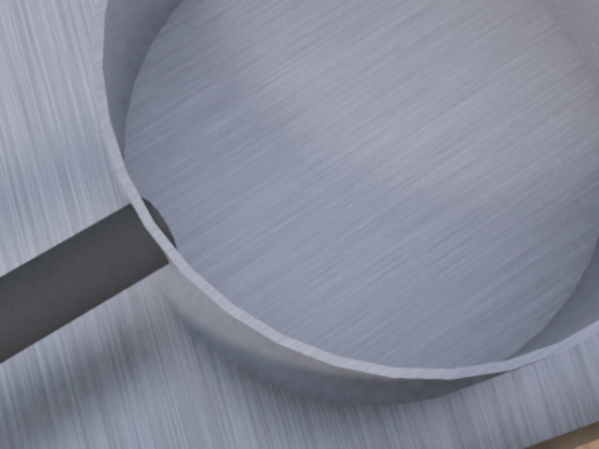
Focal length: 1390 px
Prompt: How far into the scene is point (521,151), counting from the camera?
Response: approximately 0.541 meters

Prompt: distance from camera to point (85,164)?
Response: approximately 0.528 meters

Prompt: the depth at point (166,338)?
Response: approximately 0.516 meters

Prompt: What's the distance between point (85,164) and point (131,165)?
Response: approximately 0.018 meters

